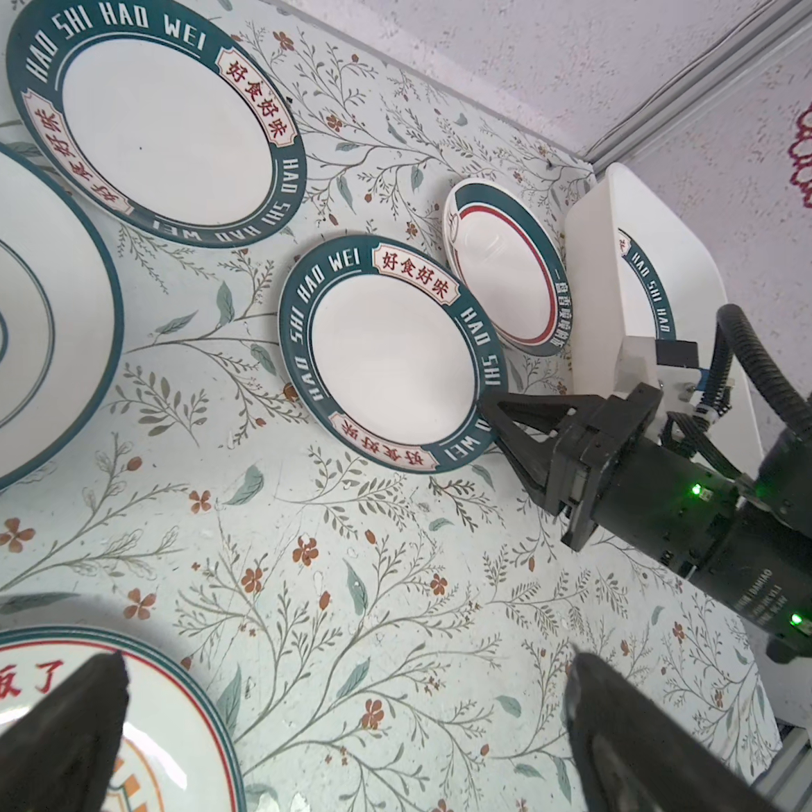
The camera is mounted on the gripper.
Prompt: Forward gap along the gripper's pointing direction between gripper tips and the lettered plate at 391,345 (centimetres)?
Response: 27.5

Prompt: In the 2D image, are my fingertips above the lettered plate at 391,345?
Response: No

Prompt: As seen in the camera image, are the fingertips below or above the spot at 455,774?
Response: Above

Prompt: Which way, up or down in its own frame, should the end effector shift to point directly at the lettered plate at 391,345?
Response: down

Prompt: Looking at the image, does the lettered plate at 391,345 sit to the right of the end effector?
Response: Yes

